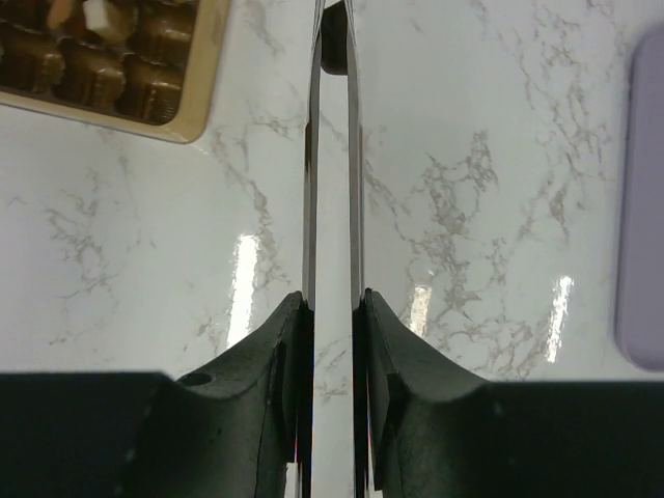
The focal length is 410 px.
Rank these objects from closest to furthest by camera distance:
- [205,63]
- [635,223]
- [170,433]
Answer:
[170,433] → [205,63] → [635,223]

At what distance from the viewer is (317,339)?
0.359 metres

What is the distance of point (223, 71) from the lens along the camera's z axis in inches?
13.21

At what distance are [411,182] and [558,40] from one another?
17.8cm

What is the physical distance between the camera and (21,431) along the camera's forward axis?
32mm

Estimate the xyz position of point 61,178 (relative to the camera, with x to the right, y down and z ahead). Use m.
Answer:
(-0.230, -0.060, 0.335)

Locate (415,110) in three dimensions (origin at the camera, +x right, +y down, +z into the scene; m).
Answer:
(0.066, -0.120, 0.347)

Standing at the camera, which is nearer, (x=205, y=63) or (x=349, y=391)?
(x=205, y=63)

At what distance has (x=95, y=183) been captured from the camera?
33.7 centimetres

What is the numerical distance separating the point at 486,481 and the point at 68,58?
1.178 ft

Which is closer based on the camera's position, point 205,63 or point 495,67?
point 205,63

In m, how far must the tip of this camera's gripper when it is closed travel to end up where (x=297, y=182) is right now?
0.214

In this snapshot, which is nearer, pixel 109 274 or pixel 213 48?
pixel 213 48

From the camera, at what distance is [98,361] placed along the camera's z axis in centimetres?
35.0

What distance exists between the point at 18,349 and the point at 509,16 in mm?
509

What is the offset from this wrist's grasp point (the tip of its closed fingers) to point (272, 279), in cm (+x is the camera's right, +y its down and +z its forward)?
(-5.5, 0.6, 20.3)

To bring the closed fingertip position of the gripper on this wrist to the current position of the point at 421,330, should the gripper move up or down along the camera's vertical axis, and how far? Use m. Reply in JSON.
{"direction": "down", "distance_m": 0.053}

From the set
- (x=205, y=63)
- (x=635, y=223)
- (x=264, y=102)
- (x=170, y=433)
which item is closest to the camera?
(x=170, y=433)

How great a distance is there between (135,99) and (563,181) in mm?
364

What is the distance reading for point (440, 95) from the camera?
1.140 feet

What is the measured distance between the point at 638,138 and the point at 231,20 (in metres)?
0.367

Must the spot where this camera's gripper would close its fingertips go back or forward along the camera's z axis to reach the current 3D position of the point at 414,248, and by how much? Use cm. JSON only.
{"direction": "forward", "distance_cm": 20.8}

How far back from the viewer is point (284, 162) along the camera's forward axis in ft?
1.131

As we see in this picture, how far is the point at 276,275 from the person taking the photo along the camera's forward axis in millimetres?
352

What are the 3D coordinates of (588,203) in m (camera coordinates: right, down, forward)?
(0.226, -0.042, 0.363)

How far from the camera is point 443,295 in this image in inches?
14.26
